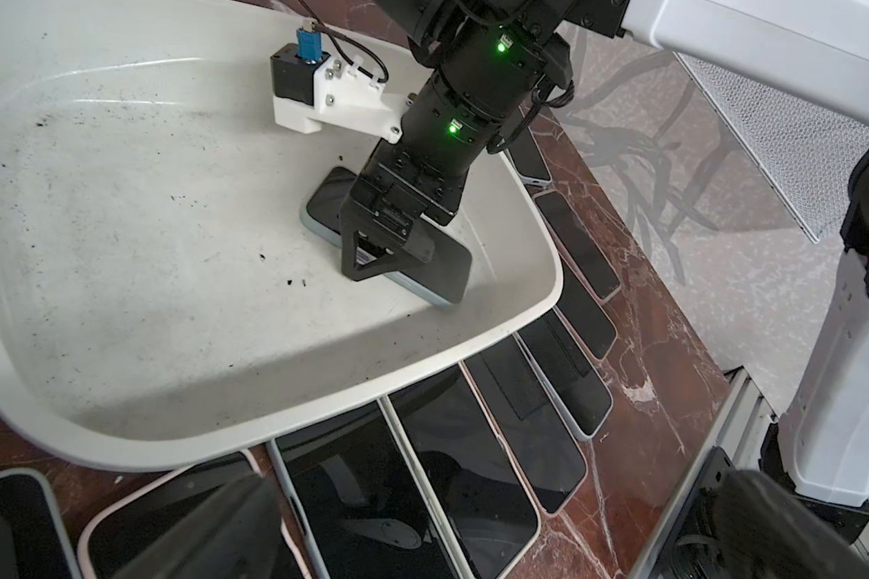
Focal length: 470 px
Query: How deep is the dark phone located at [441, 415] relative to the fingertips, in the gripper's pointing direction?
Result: 18.7 centimetres.
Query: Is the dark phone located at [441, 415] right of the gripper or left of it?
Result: Left.
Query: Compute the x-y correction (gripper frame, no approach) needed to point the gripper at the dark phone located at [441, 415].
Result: 4.0 centimetres to the left, then 17.9 centimetres down.
